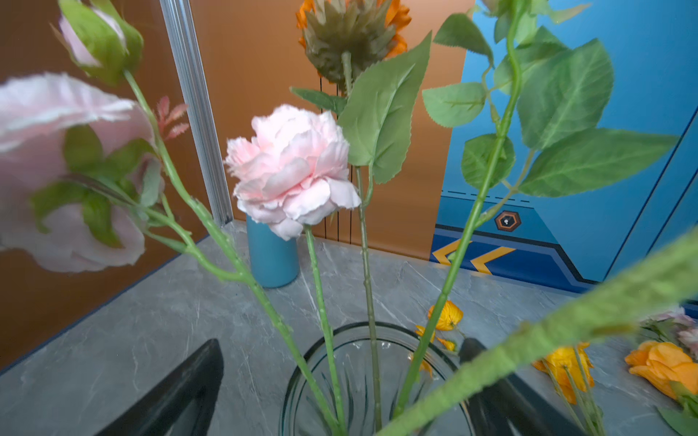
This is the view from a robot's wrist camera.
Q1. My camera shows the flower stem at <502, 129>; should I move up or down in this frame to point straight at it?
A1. Up

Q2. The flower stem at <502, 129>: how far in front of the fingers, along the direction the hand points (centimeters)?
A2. 8.8 centimeters

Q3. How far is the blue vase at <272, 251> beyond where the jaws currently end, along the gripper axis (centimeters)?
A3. 31.5 centimeters

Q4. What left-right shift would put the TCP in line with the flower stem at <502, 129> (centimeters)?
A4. 9.9 centimeters to the right

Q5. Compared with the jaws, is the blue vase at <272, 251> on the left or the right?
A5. Left

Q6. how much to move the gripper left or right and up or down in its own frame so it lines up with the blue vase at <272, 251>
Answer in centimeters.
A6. 12.2 centimeters to the left, 18.2 centimeters down

